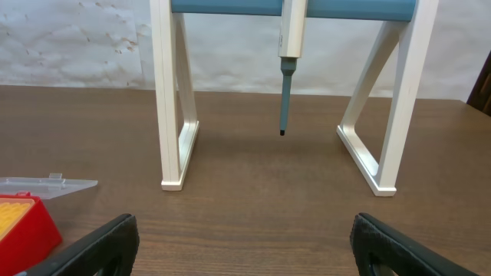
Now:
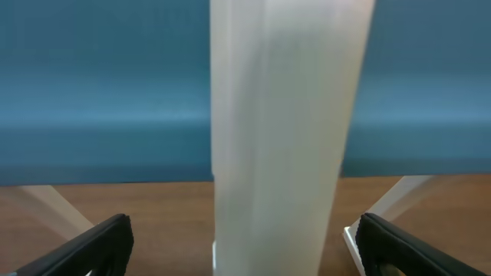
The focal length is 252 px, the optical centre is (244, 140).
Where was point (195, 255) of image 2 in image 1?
[248, 133]
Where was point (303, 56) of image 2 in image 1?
out of view
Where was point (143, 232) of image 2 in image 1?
[215, 123]
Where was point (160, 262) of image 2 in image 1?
[228, 134]
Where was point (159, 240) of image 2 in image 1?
[226, 126]
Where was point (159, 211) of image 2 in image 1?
[223, 116]
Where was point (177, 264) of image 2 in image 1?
[238, 135]
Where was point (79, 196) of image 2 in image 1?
hidden
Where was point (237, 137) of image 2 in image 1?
out of view
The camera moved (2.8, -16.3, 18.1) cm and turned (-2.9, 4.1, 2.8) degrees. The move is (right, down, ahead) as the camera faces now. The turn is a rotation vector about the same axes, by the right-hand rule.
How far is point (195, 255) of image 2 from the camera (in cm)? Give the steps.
Same point in image 1: (248, 133)
Lens distortion: small
Without the rotation = (248, 133) rotated by (2.9, -4.1, -2.8) degrees = (229, 120)
Disparity in y = 120 - 255 = -135 px
Pixels from centre = 120 - 140 = -20 px
Depth = (focal length × move down - pixels from centre × move ahead) / disparity = (252 × (-16.3) - (-20) × 18.1) / (-135) = (-4107.6 - (-362)) / (-135) = -3745.6 / (-135) = 27.7 cm
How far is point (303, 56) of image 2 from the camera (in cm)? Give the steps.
Same point in image 1: out of view, so can't triangulate
Depth ≈ 6.1 cm
